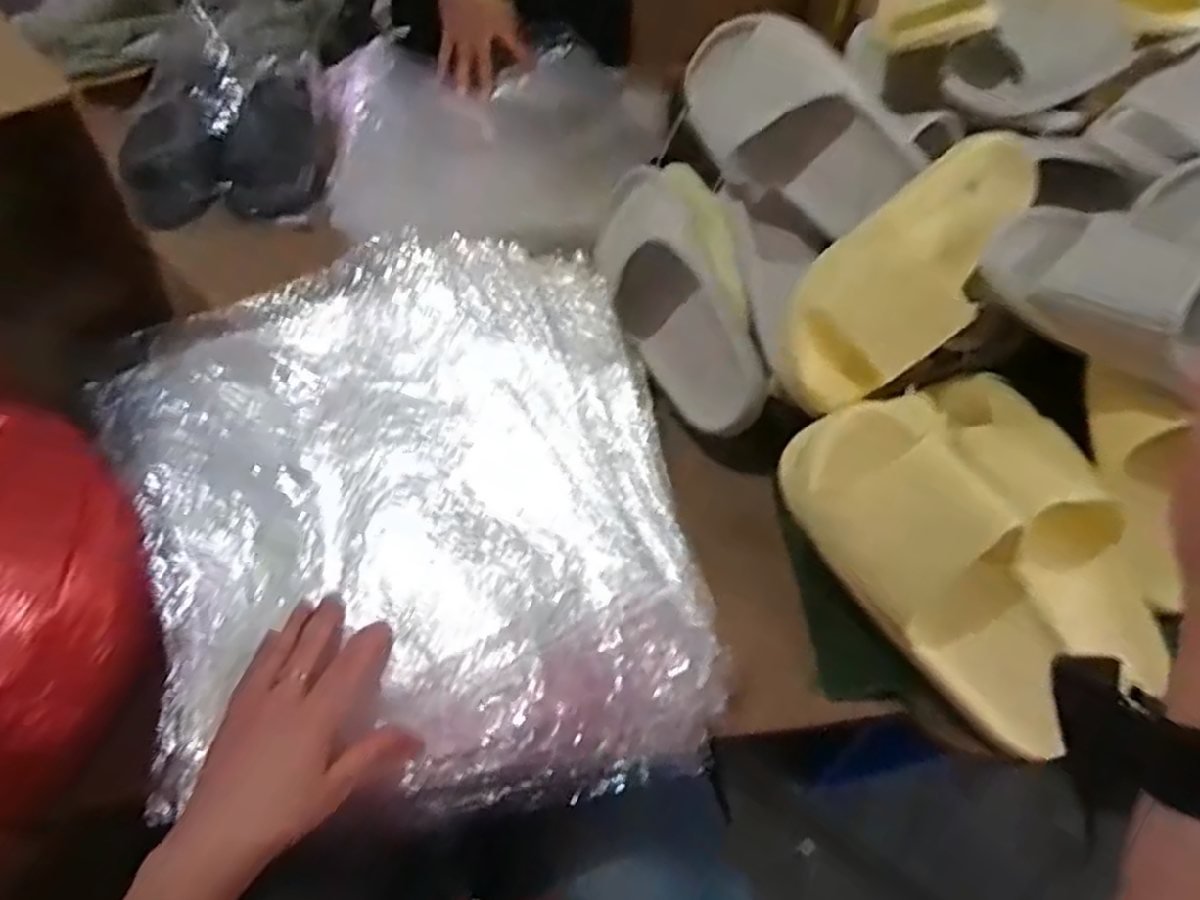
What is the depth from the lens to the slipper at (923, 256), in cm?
59.9
